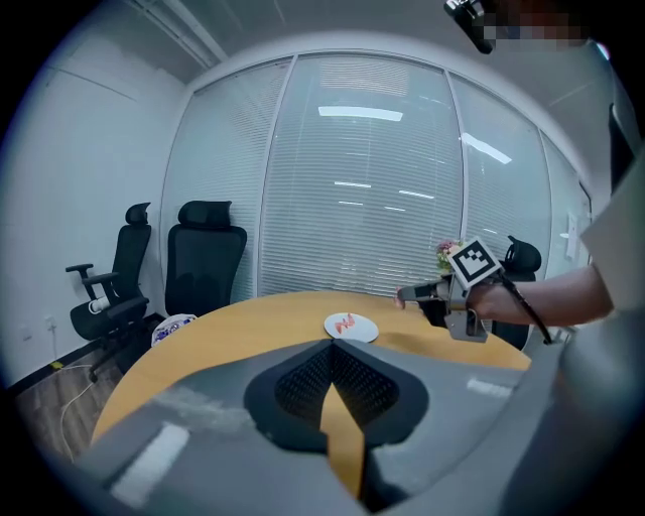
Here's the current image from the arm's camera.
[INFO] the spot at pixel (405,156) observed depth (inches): 25.3
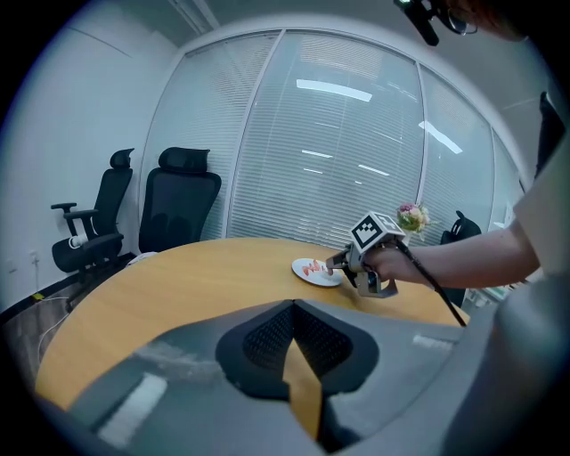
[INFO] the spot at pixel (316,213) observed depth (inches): 28.3
